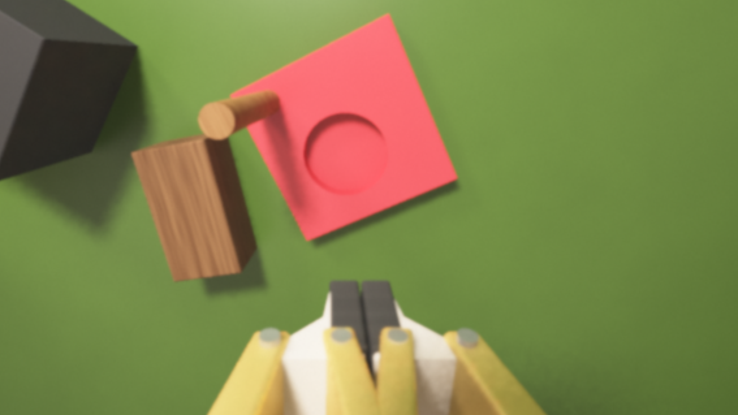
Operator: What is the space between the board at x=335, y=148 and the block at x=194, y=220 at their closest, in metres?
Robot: 0.014 meters
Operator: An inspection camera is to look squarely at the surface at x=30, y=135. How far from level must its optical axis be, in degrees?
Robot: 0 degrees
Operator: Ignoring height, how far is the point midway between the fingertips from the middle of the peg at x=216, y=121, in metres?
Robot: 0.067 meters
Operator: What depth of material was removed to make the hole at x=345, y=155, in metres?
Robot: 0.009 meters
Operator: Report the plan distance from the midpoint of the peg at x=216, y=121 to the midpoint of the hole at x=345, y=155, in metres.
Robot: 0.044 meters
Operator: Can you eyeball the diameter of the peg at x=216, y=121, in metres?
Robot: 0.012 meters
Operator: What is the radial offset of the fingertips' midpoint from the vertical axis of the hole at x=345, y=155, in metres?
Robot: 0.025 meters
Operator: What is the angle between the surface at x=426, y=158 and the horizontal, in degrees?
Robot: 0 degrees
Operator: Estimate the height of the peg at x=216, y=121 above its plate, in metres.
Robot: 0.067 meters
